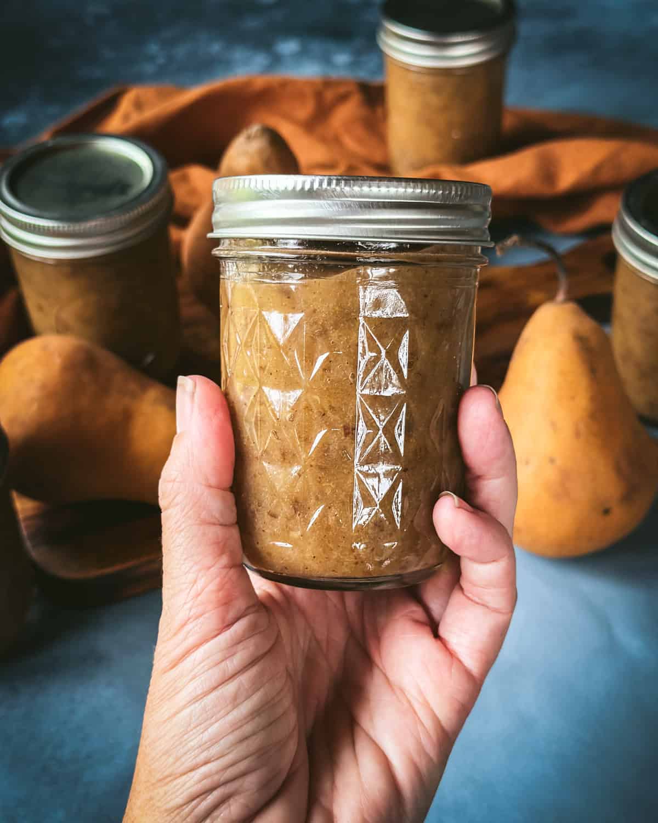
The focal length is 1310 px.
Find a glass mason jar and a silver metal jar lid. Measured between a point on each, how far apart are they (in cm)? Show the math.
Glass mason jar: at (345, 366), depth ~ 32.0 cm
Silver metal jar lid: at (351, 209), depth ~ 31.8 cm
Difference across the image ~ 3.8 cm
Depth difference = 32.0 - 31.8 = 0.2 cm
Total distance = sqrt(difference across the image**2 + depth difference**2) = sqrt(3.8**2 + 0.2**2) = 3.8 cm
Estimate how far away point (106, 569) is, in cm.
45.8
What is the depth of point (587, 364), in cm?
44.4
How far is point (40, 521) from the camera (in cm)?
48.0
